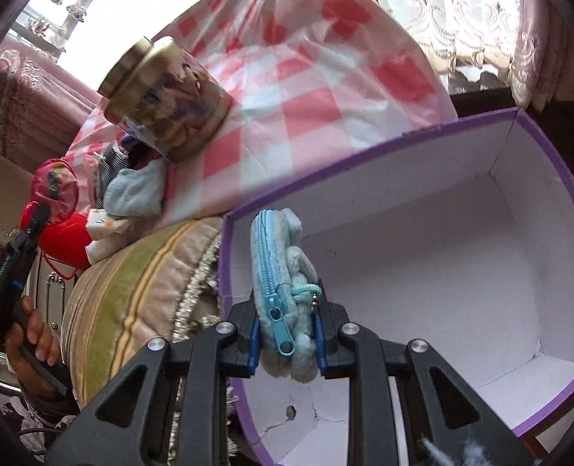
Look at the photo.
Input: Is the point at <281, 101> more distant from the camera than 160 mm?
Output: Yep
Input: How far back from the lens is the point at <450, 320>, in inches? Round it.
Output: The point at <450, 320> appears at a camera distance of 6 in.
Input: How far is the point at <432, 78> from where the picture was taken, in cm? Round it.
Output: Relative to the camera, the point at <432, 78> sits at a depth of 15 cm.
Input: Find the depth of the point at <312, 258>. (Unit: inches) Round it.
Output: The point at <312, 258> lies at roughly 10 in from the camera.
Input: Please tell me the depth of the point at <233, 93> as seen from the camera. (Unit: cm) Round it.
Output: Relative to the camera, the point at <233, 93> sits at a depth of 29 cm.
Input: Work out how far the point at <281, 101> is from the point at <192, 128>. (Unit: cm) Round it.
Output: Measured in 3D, the distance from the point at <281, 101> to the point at <192, 128> is 12 cm.
